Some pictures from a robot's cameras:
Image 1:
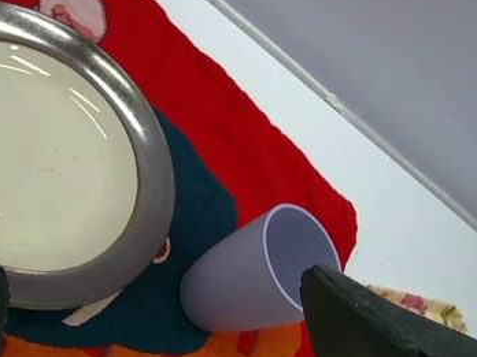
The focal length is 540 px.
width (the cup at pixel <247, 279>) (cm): 7.0
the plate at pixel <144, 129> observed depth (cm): 42.0
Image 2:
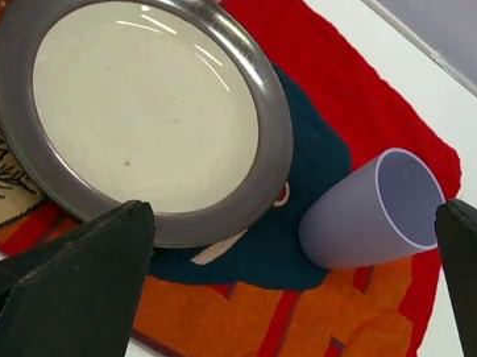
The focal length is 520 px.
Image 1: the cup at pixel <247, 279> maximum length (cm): 11.7
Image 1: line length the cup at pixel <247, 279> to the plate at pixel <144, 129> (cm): 14.9
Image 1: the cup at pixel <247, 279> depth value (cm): 34.7
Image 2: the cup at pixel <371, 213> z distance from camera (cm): 35.7
